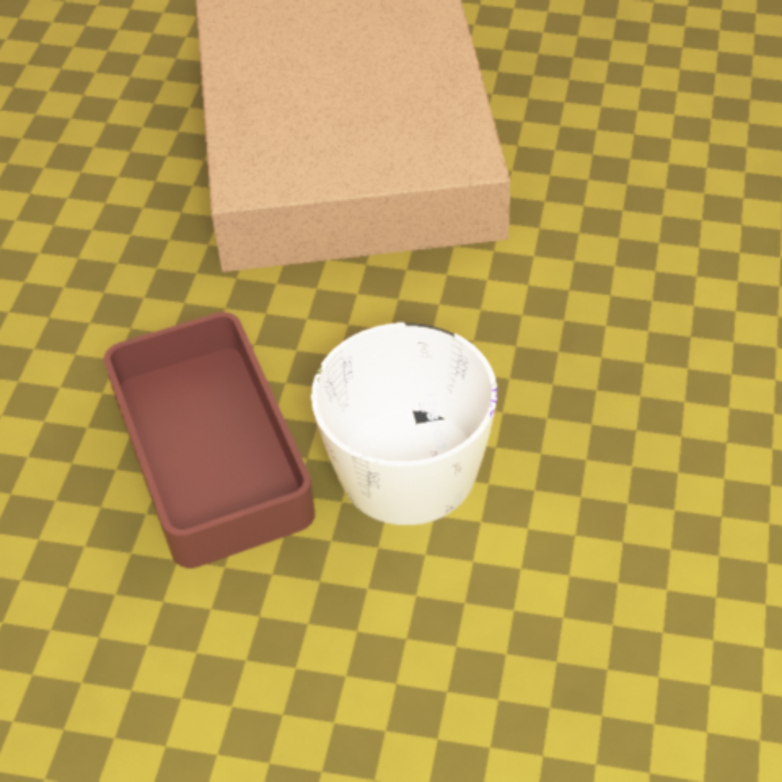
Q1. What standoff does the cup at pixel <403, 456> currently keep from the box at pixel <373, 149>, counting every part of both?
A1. about 0.088 metres

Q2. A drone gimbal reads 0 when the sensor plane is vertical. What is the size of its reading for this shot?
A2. about 50°

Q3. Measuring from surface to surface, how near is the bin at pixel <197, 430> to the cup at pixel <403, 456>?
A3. about 0.010 metres

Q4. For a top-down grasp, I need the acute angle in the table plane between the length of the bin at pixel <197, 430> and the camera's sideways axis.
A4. about 68°

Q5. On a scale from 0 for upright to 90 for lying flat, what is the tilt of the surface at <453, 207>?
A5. about 0°

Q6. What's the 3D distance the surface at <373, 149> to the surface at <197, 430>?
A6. about 0.154 metres

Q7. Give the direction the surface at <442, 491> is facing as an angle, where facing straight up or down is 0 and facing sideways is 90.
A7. about 81°

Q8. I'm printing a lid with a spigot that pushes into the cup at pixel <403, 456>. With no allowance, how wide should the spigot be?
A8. about 0.066 metres

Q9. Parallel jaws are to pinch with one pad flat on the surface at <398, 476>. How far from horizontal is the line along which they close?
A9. about 6°

